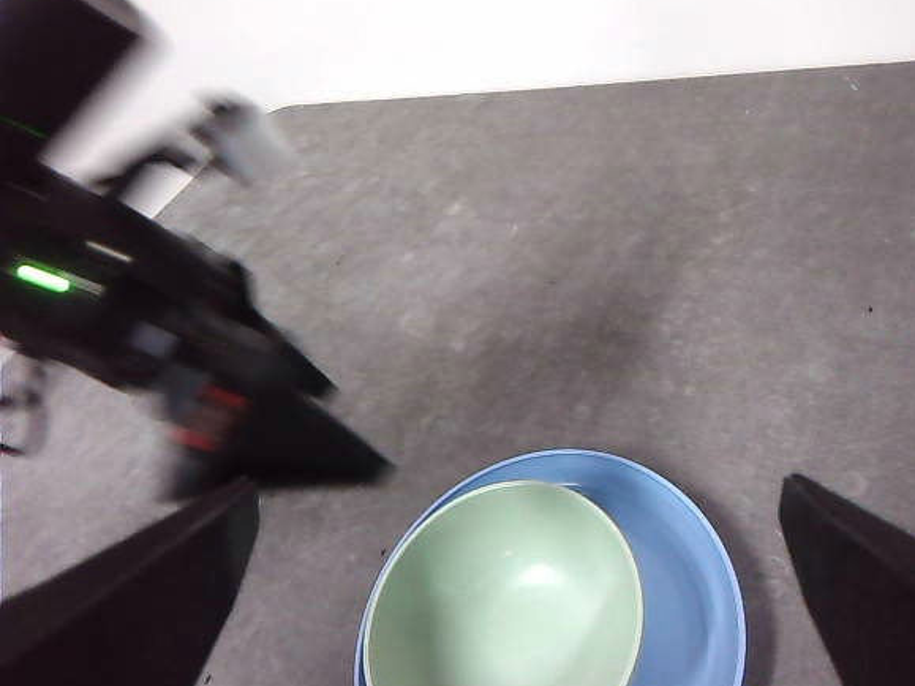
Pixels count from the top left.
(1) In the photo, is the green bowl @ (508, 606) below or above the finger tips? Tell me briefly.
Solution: The green bowl @ (508, 606) appears below the finger tips in the photo.
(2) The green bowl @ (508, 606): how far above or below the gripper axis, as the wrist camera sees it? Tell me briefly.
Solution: It's 21cm down.
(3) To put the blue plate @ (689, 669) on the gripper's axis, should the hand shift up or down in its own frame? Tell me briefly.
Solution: The gripper should go down.
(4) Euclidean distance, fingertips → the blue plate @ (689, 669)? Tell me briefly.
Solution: About 27cm from the blue plate.
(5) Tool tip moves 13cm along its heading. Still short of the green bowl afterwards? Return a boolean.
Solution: true
